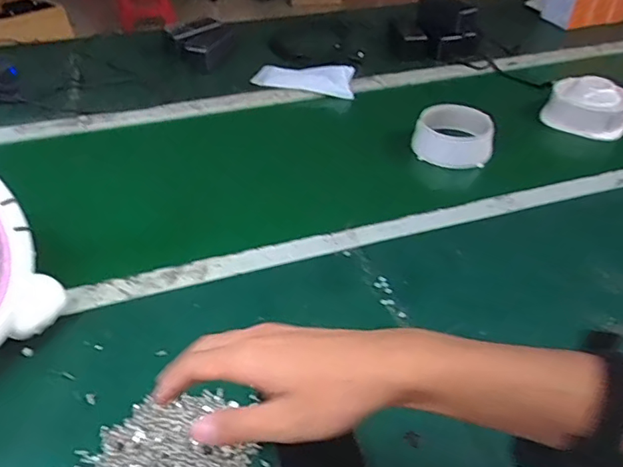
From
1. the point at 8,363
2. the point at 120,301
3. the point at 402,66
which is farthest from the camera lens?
the point at 402,66

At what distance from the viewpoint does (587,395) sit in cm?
28.7

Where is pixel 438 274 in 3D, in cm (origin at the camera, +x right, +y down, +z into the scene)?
(15.3, 4.9, 63.0)

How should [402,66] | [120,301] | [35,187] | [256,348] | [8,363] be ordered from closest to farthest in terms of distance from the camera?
[256,348], [8,363], [120,301], [35,187], [402,66]

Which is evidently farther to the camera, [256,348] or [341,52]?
[341,52]

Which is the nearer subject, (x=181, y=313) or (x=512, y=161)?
(x=181, y=313)

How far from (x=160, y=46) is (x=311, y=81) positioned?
0.994 feet

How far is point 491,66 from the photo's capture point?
1104 mm

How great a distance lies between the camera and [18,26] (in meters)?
2.044

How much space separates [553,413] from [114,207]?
80.3 cm

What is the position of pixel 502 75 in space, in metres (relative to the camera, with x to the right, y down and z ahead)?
(0.392, -0.325, 1.079)

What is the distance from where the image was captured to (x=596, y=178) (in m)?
0.779

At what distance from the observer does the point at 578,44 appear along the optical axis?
46.32 inches

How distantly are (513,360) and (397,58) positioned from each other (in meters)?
0.990

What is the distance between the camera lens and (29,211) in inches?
34.45

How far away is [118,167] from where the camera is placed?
906 mm

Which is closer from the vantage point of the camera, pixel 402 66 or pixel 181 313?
pixel 181 313

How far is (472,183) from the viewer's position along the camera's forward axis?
0.878 m

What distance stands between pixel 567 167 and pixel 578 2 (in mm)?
689

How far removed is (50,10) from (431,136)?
1909 mm

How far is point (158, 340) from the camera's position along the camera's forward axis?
55.2 centimetres

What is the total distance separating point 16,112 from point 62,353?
0.586m

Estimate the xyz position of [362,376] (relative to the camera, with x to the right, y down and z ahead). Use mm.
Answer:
(30, 84, 307)
